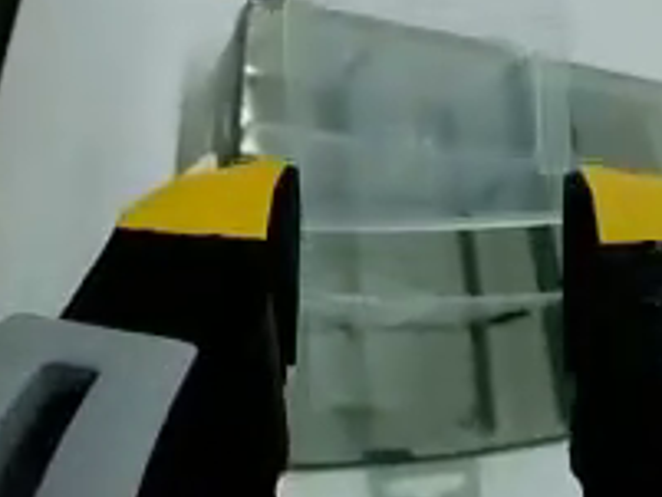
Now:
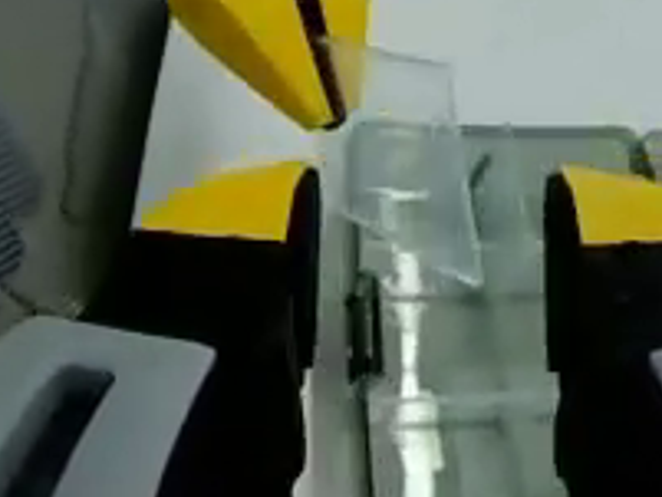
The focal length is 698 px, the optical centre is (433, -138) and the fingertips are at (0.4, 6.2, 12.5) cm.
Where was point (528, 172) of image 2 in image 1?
[418, 76]
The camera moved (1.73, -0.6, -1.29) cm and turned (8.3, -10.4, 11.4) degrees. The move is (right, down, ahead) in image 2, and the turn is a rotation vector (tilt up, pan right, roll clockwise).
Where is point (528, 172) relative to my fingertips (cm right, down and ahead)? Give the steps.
Match in image 1: (418, 76)
Lens distortion: too large to triangulate
Estimated depth ≈ 26.4 cm
Right of the camera ≈ 3.9 cm
Down from the camera ≈ 12.7 cm
From the fingertips = (right, down, depth) − fingertips = (3.9, 12.7, 26.4) − (0.4, 6.2, 12.5) = (3.5, 6.5, 13.9) cm
Between the fingers? no
